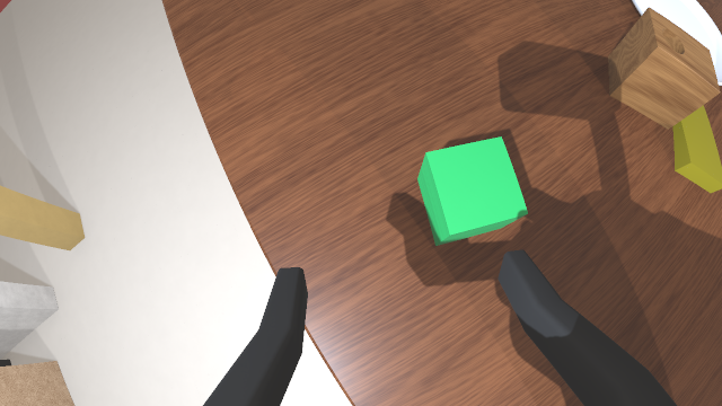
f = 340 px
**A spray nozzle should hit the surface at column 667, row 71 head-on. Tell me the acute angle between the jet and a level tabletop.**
Roughly 0 deg.

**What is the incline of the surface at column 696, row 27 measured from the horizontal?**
Roughly 1 deg.

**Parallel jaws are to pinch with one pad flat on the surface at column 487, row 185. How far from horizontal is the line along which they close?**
Roughly 90 deg.

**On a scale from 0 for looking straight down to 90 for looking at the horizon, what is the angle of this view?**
Roughly 14 deg.

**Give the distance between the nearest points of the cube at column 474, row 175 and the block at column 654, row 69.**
Roughly 12.4 cm.

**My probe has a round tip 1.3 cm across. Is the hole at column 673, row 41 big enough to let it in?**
Yes.

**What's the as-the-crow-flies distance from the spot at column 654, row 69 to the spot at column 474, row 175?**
Roughly 15.4 cm.

